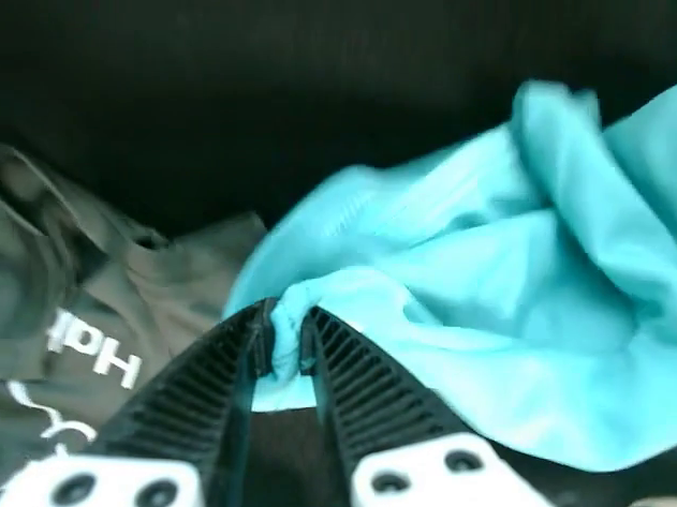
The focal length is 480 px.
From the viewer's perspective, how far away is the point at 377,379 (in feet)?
0.33

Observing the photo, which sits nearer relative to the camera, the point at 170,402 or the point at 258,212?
the point at 170,402

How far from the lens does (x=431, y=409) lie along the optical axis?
0.296ft

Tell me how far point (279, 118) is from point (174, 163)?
0.06 metres

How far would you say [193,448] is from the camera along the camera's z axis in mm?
81

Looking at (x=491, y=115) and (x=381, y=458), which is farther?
(x=491, y=115)

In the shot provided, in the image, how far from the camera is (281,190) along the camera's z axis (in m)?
0.24

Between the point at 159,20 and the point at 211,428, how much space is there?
0.21 meters

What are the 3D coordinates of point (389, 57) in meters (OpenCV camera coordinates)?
(0.024, -0.092, 0.227)

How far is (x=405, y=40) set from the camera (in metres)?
0.23

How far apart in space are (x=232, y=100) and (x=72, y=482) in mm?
198

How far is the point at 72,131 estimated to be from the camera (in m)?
0.25

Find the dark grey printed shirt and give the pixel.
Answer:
[92,306]

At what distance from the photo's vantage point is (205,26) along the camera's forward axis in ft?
0.76

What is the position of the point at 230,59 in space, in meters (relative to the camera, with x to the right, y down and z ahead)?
(-0.052, -0.093, 0.233)

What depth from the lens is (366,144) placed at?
0.23 m

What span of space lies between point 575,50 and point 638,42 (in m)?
0.03
